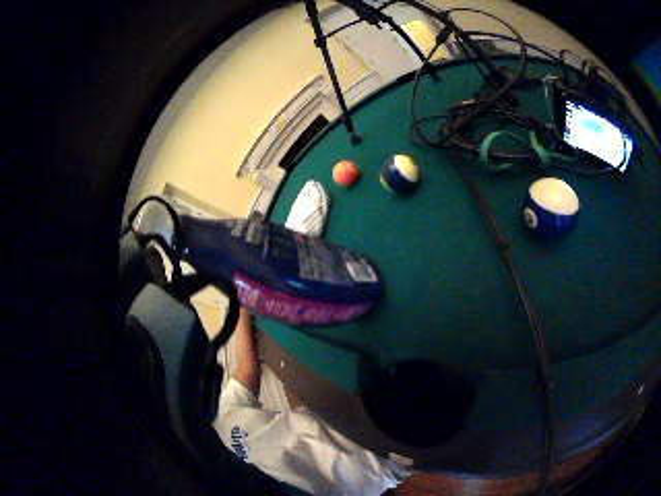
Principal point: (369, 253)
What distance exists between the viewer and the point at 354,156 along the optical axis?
43.6 centimetres

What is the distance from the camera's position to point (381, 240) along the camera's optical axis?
247mm

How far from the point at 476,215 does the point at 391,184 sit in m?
0.12

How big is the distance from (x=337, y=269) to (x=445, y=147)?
226mm

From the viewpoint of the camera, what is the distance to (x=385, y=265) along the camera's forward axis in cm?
22.5

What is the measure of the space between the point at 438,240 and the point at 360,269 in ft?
0.34

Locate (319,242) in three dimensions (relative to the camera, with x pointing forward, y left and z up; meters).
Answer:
(0.187, 0.062, 0.013)

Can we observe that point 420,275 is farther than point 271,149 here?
No

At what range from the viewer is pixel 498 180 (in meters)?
0.15

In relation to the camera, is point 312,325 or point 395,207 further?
point 395,207

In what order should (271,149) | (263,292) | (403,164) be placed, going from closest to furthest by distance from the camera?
(263,292) → (403,164) → (271,149)

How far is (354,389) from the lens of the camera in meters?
0.15

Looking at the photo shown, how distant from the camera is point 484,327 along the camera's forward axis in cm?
12.0

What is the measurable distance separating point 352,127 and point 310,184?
0.24 m

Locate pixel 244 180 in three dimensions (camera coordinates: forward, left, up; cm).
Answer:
(218.2, 229.0, 133.7)

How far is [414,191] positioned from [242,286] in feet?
0.82

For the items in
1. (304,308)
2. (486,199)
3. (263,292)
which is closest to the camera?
(263,292)

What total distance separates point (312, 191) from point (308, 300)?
1.126 feet

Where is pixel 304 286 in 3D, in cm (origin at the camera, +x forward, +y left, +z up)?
(12.5, 5.5, -2.7)

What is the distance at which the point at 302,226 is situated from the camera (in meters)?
0.34

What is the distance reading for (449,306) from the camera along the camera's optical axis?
0.15 meters

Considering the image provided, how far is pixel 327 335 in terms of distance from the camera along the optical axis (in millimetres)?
247

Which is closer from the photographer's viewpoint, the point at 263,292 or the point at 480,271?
the point at 263,292
